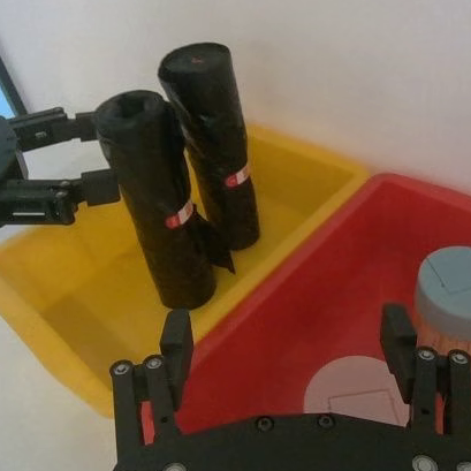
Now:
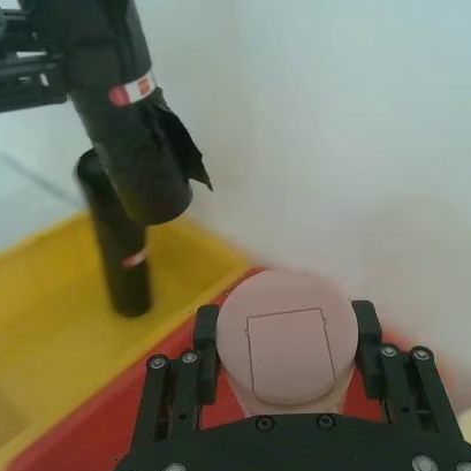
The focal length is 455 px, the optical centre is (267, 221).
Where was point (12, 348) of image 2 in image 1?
[119, 291]
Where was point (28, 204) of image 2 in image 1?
hidden
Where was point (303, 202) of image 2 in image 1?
[434, 76]
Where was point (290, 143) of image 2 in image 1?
out of view
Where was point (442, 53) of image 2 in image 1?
out of view
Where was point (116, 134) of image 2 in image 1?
moved
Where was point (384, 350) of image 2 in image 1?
on the gripper
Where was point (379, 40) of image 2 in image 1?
out of view
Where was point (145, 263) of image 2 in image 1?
[249, 182]
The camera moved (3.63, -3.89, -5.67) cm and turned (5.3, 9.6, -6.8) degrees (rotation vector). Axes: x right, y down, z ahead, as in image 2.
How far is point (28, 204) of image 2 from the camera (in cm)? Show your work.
Match in image 1: hidden, so can't triangulate
Depth ≈ 54.2 cm
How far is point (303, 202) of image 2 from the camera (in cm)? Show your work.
Match in image 1: (434, 76)
Lens distortion: small
Corrected for the turn = (434, 76) rotated by (-5.3, -9.6, 6.8) degrees = (361, 142)
Shift in y = 142 - 202 = -60 px
Pixels from centre = 142 - 221 = -79 px
Depth = (focal length * move down - pixels from centre * move ahead) / shift = (455 * (-3.89) - (-79) * (-5.67)) / (-60) = (-1769.95 - 447.93) / (-60) = -2217.88 / (-60) = 37.0 cm
